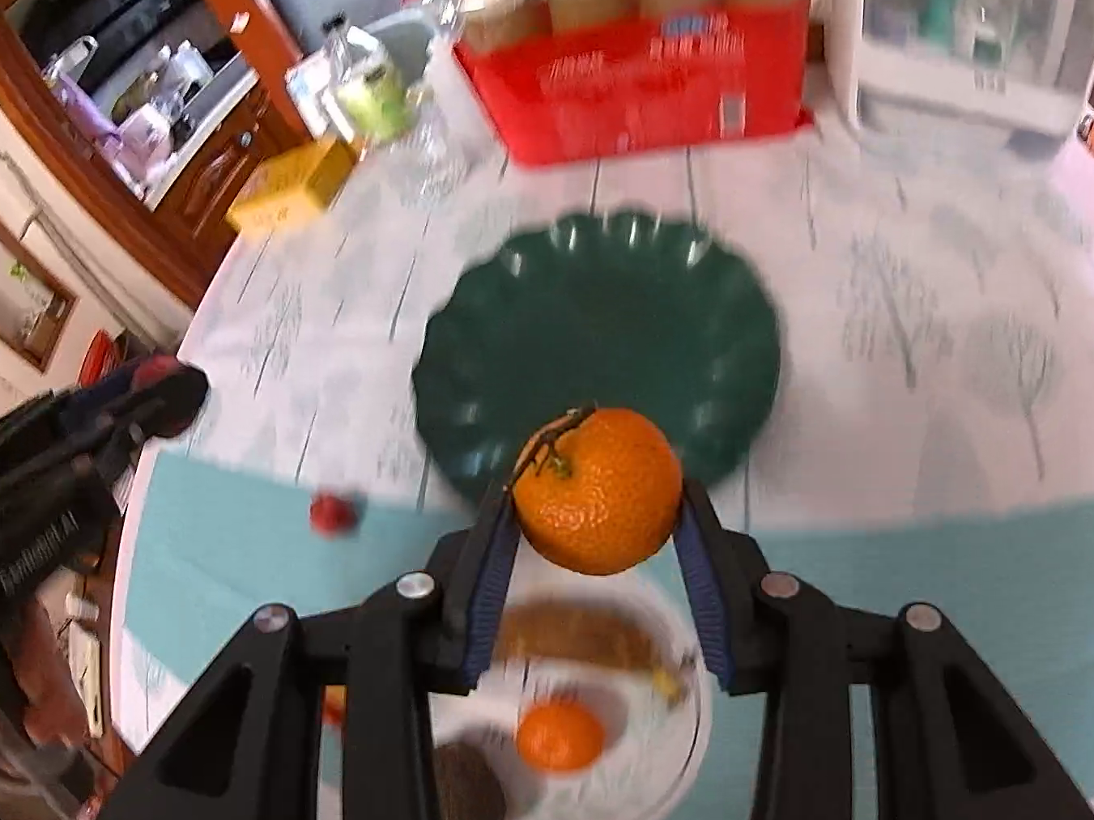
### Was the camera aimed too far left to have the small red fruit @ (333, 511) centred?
no

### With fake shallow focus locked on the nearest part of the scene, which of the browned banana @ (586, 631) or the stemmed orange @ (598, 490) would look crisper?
the stemmed orange

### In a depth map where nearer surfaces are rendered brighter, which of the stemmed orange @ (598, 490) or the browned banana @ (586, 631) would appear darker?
the browned banana

